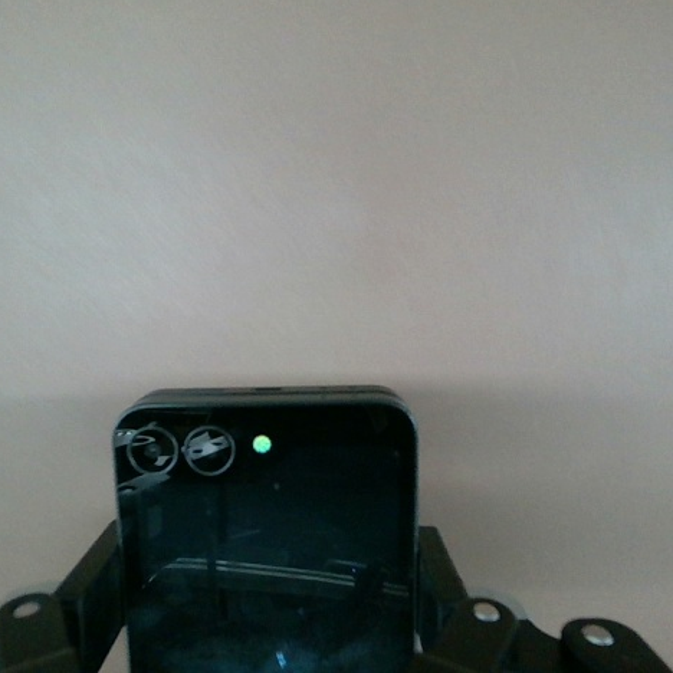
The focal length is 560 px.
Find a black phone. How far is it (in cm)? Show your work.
Position in the image: (268, 499)
Opposite edges: (120, 529), (416, 529)
Apparent span = 416 − 120 = 296 px
True span ≈ 7.0 cm
Distance = focal length × true span / apparent span = 560 × 7.0 / 296 = 13.2 cm
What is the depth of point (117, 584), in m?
0.138
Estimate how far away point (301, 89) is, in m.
0.238
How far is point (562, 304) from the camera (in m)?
0.253
